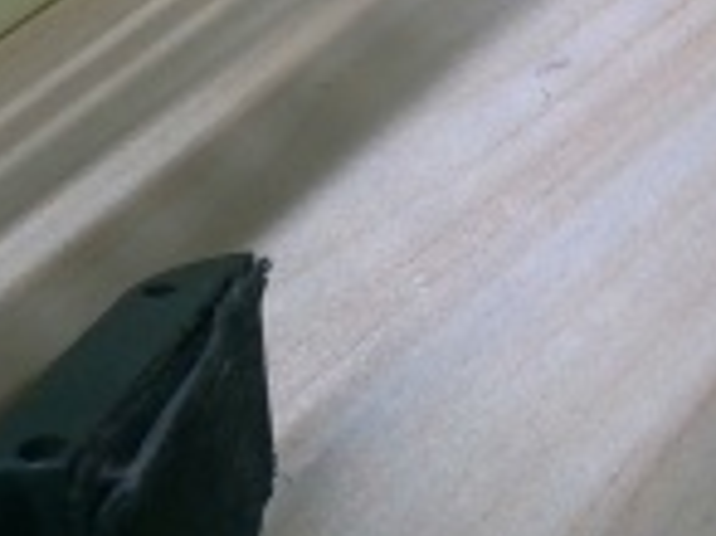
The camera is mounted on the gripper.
### Tell me the distance from the camera to the spot at pixel x=440, y=309. No need to be exact. Don't use digits.
Twelve centimetres

### How far off is the spot at pixel x=494, y=504 from the spot at pixel x=260, y=328? No need to be exact. Don't use digits.
Four centimetres

### Tell me the distance from the camera to the spot at pixel x=250, y=168. No need to be exact. Don't use digits.
Thirteen centimetres

### How far are the spot at pixel x=250, y=168 and the spot at pixel x=440, y=309 from each other? No need to be exact. Don't use digits.
Three centimetres

